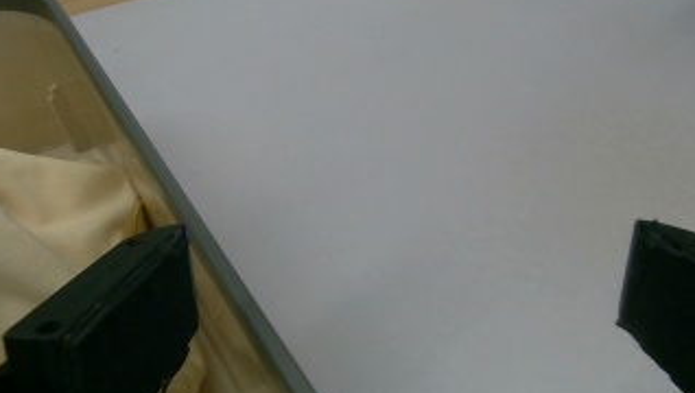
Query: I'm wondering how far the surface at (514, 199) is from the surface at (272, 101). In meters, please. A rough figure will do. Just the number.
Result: 0.16
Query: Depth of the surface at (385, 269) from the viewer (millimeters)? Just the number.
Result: 226
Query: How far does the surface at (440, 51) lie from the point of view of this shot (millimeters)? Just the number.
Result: 351
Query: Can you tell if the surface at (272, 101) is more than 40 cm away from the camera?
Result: No.
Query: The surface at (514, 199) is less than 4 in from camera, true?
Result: No.
